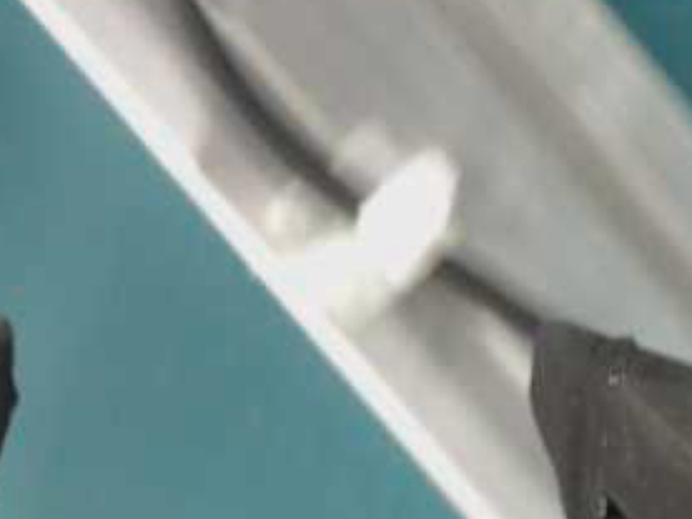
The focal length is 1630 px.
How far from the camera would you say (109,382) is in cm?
25.9

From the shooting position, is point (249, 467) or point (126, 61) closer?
point (126, 61)

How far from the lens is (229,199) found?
234mm

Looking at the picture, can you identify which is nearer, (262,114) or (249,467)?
(262,114)

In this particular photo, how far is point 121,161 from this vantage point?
0.256 metres

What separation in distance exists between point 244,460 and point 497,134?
0.067 m

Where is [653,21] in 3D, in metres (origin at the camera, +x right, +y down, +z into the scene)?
(0.048, -0.037, 0.262)

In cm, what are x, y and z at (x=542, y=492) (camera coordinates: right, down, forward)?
(2.9, 3.5, 24.5)

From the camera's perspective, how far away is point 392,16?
236 mm

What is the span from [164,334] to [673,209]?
0.080 m

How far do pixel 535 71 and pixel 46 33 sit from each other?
0.075 m

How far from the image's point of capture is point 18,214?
0.256m

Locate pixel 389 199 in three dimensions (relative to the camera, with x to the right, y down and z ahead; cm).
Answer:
(0.5, -0.7, 19.8)

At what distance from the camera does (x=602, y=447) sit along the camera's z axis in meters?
0.133

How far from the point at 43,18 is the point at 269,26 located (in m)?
0.041

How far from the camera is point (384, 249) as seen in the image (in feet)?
0.661

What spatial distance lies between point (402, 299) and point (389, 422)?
0.031 metres

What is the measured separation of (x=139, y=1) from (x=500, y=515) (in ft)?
0.301

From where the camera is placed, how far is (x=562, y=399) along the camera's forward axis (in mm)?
146

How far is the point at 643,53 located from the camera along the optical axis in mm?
262
